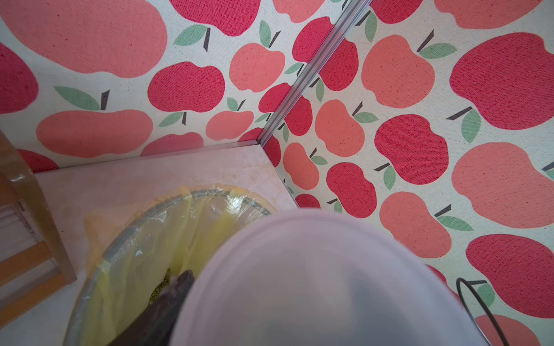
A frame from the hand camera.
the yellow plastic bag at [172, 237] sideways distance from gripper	left by 12 cm
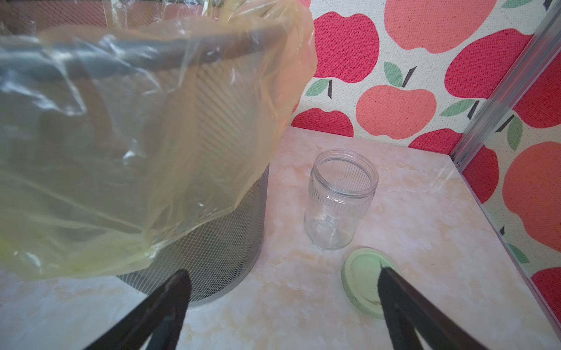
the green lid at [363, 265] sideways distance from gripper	right by 12 cm
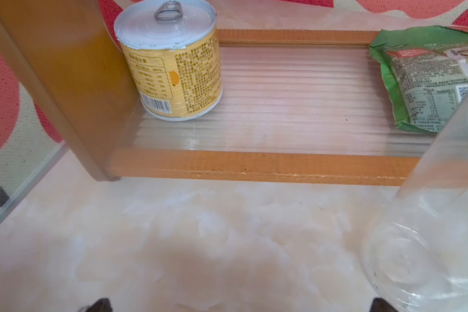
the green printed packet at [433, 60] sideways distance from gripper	right by 16 cm
